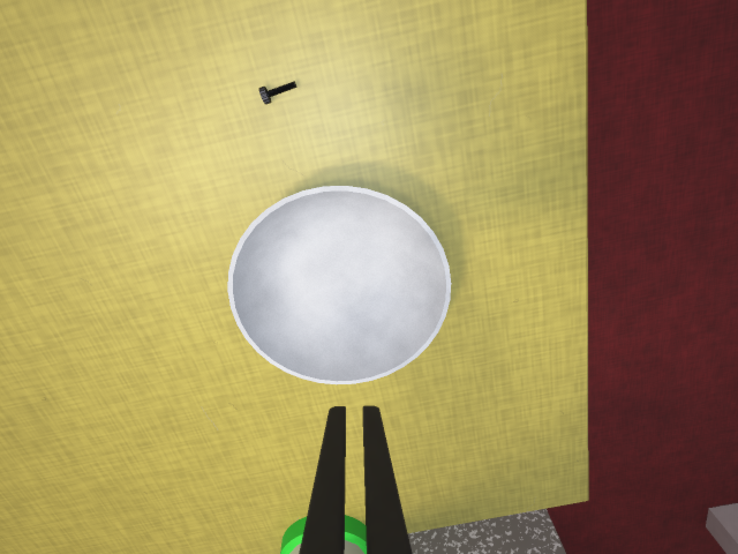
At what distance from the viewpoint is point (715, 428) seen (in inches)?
50.32

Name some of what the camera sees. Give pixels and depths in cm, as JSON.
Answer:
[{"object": "bowl", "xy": [339, 285], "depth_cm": 31.3}, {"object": "bolt", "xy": [275, 91], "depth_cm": 25.5}]

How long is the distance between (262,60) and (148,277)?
0.164 m

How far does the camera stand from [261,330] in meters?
0.301

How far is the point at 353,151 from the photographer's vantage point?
0.278 m

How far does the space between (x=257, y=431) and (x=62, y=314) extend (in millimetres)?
171

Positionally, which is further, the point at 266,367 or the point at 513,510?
the point at 513,510

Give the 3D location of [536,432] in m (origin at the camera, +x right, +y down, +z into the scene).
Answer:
(0.146, 0.135, 0.386)

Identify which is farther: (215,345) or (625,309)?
(625,309)

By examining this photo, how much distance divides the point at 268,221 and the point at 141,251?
101mm

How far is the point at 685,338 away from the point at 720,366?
15.3 cm

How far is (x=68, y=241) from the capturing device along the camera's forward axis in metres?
0.295

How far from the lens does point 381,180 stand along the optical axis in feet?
0.939

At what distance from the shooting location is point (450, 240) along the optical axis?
306 millimetres

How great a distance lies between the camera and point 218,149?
274 mm

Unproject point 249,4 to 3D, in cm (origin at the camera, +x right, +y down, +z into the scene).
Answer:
(-6.5, -14.9, 24.2)

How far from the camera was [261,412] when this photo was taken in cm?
36.3
